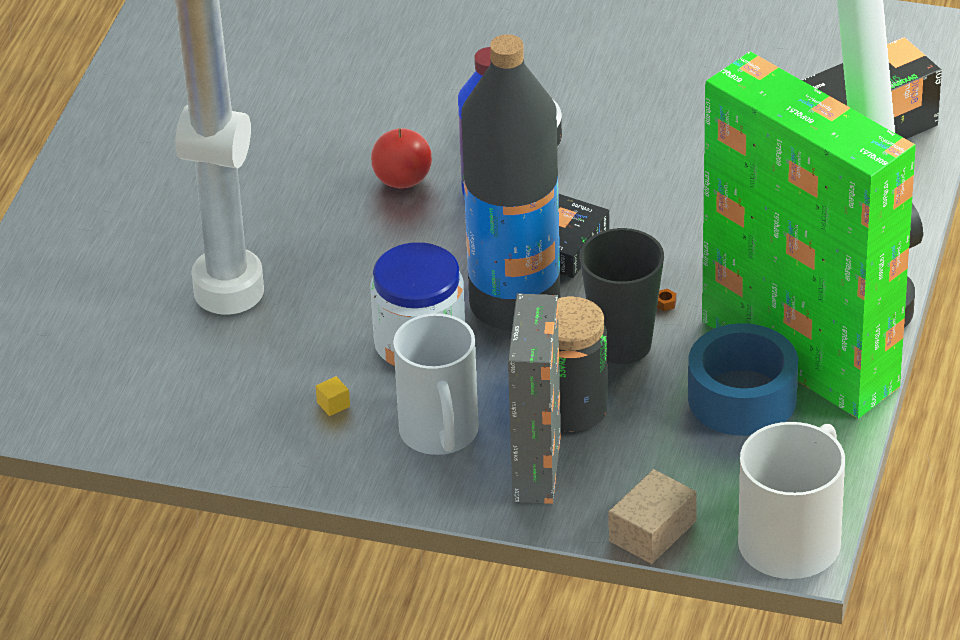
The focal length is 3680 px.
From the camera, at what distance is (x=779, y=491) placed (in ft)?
10.476

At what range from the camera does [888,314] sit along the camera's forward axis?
335.3 cm

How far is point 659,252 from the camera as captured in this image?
342.5cm

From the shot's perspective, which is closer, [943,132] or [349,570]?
[943,132]

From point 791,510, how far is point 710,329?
1.133 feet

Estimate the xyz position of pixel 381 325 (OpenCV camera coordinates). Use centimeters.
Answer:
(-9.2, 0.5, 345.0)

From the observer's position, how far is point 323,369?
11.417 ft

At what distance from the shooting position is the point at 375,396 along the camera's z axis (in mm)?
3450

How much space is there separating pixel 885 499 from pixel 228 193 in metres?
1.291

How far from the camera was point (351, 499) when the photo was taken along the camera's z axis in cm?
335.0

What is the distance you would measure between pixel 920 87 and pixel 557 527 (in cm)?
66.2

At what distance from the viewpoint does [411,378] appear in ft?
10.939

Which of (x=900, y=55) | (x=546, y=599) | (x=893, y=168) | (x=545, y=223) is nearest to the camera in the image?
(x=893, y=168)

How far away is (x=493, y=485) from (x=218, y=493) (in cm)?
25.2

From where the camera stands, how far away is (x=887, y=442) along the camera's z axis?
3.387 metres

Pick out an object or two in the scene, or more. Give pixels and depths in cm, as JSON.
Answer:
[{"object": "box", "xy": [807, 228], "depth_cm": 331.6}]

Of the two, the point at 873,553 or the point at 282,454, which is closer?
the point at 282,454

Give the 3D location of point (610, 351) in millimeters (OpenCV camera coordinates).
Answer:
(123, 30, 3463)
